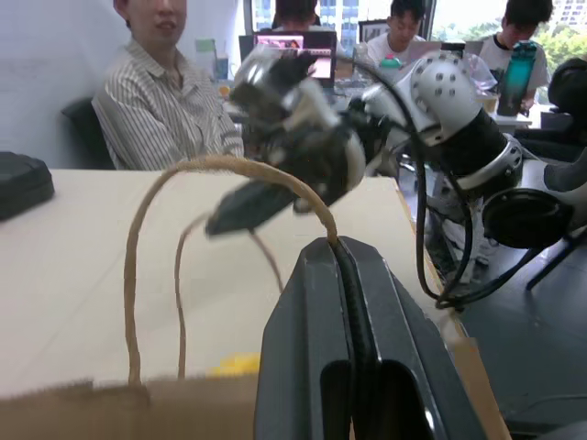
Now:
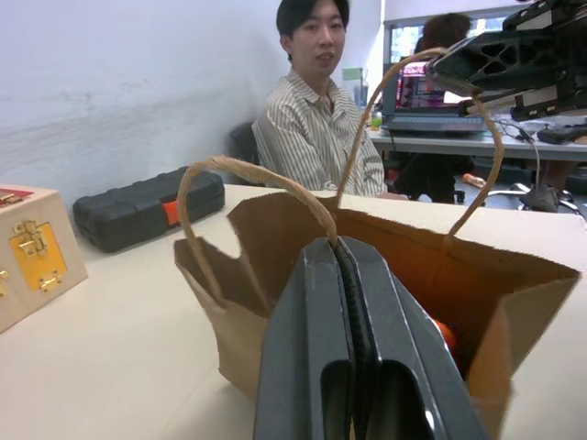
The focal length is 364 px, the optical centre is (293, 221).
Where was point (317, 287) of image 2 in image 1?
on the gripper
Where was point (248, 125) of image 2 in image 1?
[86, 101]
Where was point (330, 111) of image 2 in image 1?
[179, 86]
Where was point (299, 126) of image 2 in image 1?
[144, 101]
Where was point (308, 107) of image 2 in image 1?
[153, 81]
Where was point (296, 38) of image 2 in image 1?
[132, 3]
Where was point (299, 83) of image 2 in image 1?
[141, 55]
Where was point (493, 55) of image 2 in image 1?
moved
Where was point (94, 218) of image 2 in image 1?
out of view
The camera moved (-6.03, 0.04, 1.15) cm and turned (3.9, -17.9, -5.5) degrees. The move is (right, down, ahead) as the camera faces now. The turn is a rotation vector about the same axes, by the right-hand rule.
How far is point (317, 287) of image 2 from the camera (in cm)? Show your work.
Same point in image 1: it moves with the camera, so can't triangulate
Depth by eye ≈ 7.0 cm
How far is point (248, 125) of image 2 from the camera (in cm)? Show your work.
Same point in image 1: (86, 101)
Lens distortion: small
With the camera's turn undone = (86, 101) rotated by (-3.9, 17.9, 5.5) degrees = (229, 128)
Parallax in x = 229 − 248 = -19 px
Pixels from centre = 229 − 293 = -64 px
Depth = (focal length × move right − pixels from centre × move ahead) ÷ parallax = (364 × (-6.03) − (-64) × 1.15) ÷ (-19) = (-2194.92 − (-73.6)) ÷ (-19) = -2121.32 ÷ (-19) = 111.6 cm
